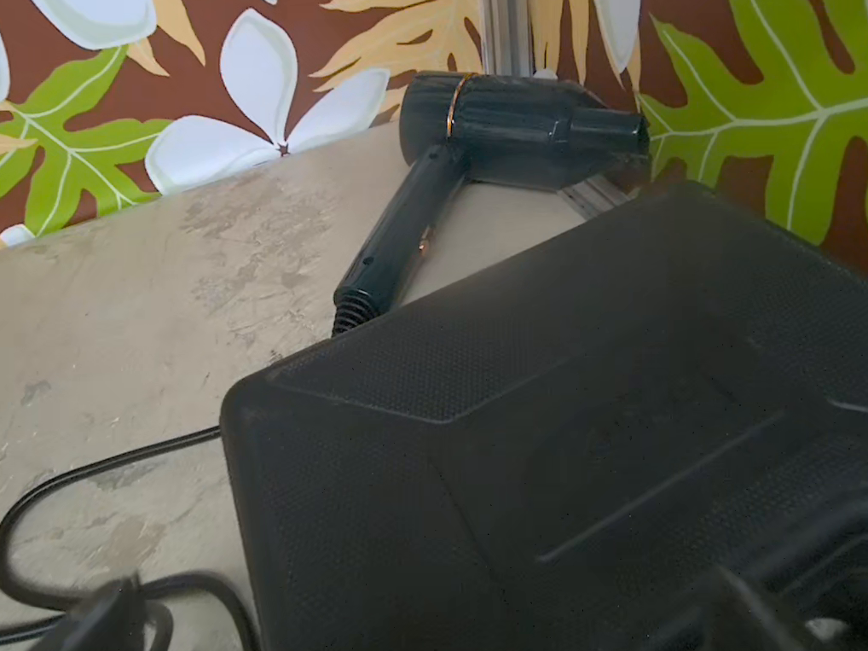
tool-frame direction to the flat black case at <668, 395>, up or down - down
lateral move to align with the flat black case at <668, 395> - 77 mm to the right
